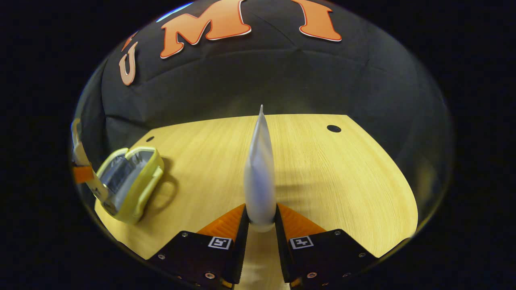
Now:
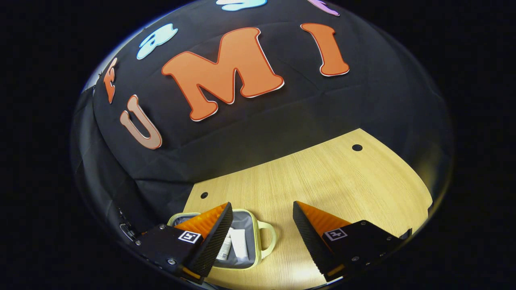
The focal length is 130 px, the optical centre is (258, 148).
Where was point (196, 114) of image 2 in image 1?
[165, 53]
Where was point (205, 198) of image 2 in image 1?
[148, 142]
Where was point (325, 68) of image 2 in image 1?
[306, 28]
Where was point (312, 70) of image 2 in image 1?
[289, 26]
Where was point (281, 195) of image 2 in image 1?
[208, 150]
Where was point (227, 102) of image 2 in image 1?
[191, 43]
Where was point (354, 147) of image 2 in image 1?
[329, 127]
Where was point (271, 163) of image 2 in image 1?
[222, 120]
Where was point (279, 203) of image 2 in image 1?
[200, 157]
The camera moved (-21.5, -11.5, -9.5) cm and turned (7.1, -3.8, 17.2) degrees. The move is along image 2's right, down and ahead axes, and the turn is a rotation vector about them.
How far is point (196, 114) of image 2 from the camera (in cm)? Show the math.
Match in image 1: (165, 53)
Lens distortion: too large to triangulate
Depth by eye ≈ 43.7 cm
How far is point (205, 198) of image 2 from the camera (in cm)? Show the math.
Match in image 1: (148, 142)
Lens distortion: too large to triangulate
Depth by eye ≈ 61.6 cm
